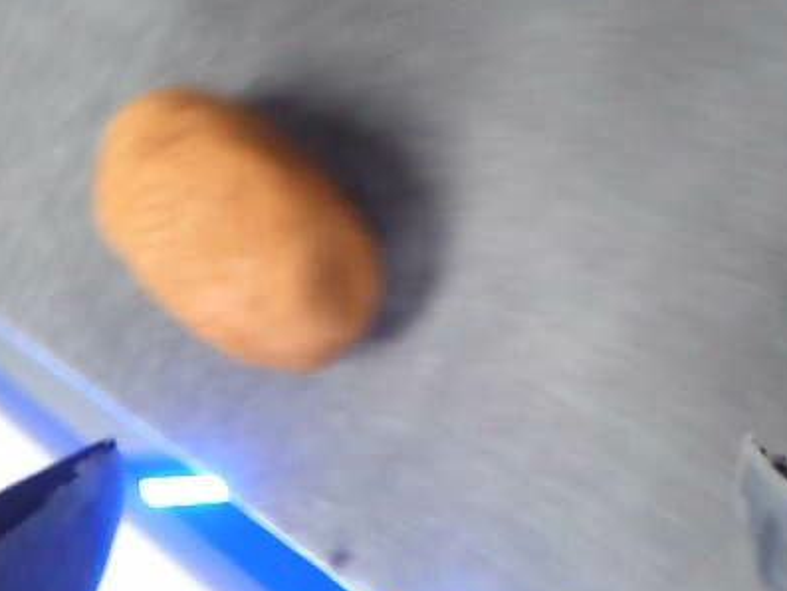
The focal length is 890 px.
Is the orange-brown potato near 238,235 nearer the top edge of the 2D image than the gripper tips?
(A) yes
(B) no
A

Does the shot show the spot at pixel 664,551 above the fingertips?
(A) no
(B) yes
A

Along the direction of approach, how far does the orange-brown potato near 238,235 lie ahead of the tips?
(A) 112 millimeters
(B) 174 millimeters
A

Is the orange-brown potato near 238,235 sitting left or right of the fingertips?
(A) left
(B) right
A

